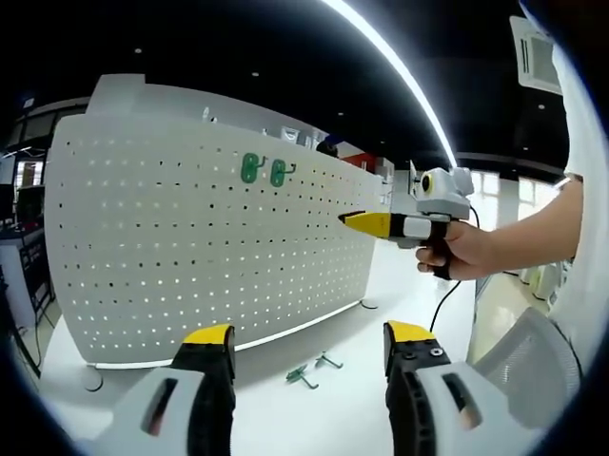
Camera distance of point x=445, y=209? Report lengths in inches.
8
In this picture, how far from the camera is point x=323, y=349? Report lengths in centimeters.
35
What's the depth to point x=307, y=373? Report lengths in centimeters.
28
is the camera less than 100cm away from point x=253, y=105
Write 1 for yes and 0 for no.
0
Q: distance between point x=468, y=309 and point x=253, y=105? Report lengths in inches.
132
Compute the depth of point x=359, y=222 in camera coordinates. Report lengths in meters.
0.20
